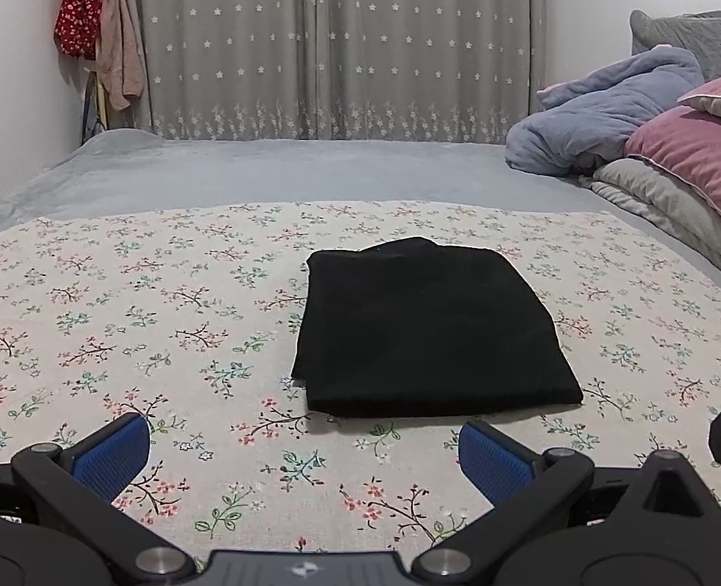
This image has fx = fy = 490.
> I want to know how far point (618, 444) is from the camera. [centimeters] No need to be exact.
about 29 centimeters
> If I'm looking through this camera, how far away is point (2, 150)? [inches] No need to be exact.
about 60 inches
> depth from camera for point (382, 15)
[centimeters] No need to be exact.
about 215 centimeters
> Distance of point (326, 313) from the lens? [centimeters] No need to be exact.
about 42 centimeters
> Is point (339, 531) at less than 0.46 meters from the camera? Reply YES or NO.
YES
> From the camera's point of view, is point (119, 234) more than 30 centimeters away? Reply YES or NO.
YES
